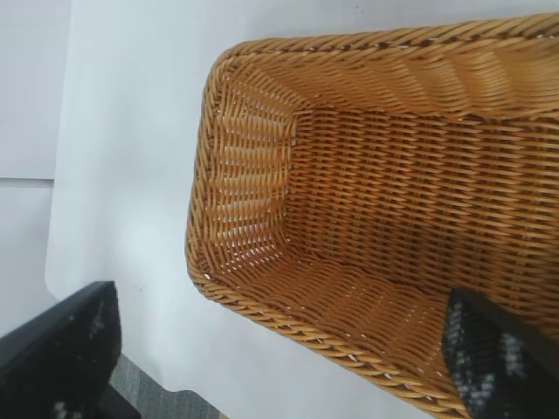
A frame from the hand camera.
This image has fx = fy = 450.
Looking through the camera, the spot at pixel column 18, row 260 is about 70 cm away.
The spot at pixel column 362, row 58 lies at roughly 26 cm from the camera.
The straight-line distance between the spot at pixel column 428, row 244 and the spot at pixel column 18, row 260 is 64 cm.
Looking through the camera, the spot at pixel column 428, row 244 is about 31 cm away.
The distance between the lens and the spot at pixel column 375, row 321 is 29 cm.
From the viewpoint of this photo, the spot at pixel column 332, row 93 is 33 cm away.
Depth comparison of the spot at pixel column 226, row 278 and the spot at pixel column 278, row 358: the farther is the spot at pixel column 278, row 358.
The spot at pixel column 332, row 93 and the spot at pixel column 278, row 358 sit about 24 cm from each other.
